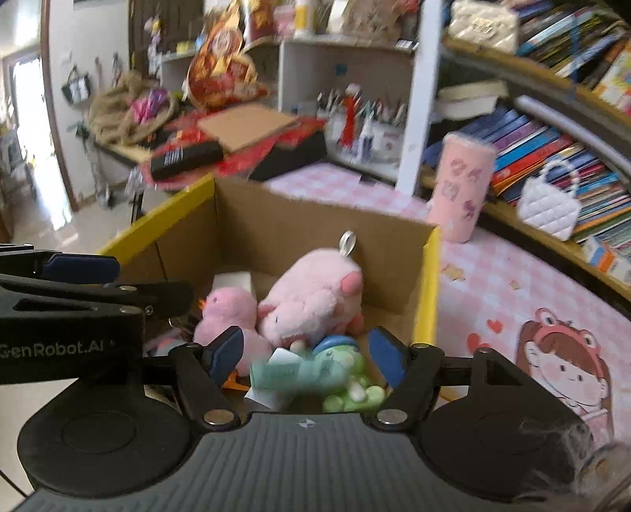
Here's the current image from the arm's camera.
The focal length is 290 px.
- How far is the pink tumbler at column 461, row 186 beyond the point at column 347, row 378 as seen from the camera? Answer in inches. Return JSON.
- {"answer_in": 7.5}
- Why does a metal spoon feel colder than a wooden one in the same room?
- Metal conducts heat away from your hand faster than wood does.
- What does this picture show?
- It shows a robotic gripper in front of a cardboard box of toys in a cluttered room with bookshelves.
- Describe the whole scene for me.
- A black gripper with blue pads reaches toward an open cardboard box with yellow edges that holds pink and green toys. The box sits by a pink checked surface with a cartoon girl on it and a pink tumbler standing toward the back. Shelves full of books and a cluttered room with a bright doorway fill the background.
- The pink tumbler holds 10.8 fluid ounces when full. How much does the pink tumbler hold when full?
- 10.8 fluid ounces
